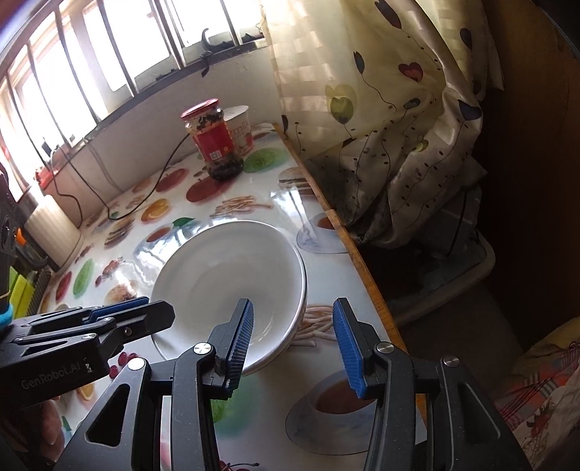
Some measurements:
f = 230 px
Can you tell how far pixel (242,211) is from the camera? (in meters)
About 0.298 metres
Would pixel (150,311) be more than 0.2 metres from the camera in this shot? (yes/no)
No
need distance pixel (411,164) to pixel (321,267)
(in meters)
About 0.270 metres
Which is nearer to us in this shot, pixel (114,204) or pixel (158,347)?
Pixel (158,347)
